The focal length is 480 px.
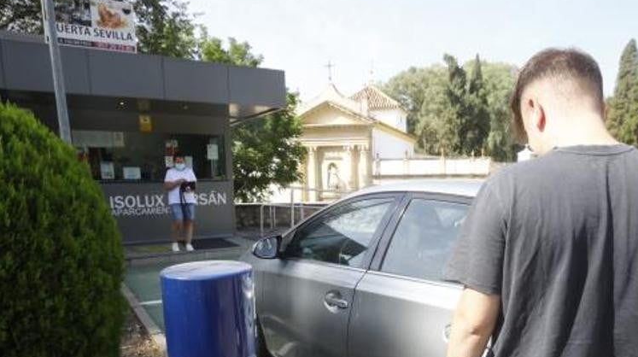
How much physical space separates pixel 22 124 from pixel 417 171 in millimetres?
36516

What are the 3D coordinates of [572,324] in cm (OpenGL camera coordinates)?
(66, -38, -116)

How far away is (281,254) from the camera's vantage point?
3.63 metres

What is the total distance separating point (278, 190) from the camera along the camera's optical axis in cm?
1844

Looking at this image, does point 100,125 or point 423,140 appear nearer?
point 100,125

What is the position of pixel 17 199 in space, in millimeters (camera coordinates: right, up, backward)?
(-1151, -92, -2042)

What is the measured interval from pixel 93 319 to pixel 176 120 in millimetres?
9956

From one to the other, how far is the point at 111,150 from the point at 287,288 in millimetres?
9069

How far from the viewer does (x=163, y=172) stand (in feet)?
38.6

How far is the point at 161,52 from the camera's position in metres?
20.0

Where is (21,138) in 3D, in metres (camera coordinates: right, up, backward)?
(-1.28, 0.16, -2.33)

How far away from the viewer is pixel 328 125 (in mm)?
37729

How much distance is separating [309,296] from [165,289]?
4.77ft

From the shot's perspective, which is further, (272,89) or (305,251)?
(272,89)

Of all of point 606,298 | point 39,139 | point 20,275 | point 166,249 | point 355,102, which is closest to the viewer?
point 606,298

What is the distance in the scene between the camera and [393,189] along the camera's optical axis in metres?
2.88

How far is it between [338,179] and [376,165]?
331 cm

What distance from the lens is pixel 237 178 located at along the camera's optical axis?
17731mm

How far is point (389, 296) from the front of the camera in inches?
94.9

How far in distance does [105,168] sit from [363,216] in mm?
9420

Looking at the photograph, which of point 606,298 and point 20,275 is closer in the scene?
point 606,298

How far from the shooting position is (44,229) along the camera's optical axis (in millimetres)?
2084

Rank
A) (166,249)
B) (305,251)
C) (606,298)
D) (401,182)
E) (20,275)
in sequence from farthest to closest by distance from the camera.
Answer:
(166,249) > (305,251) > (401,182) > (20,275) > (606,298)
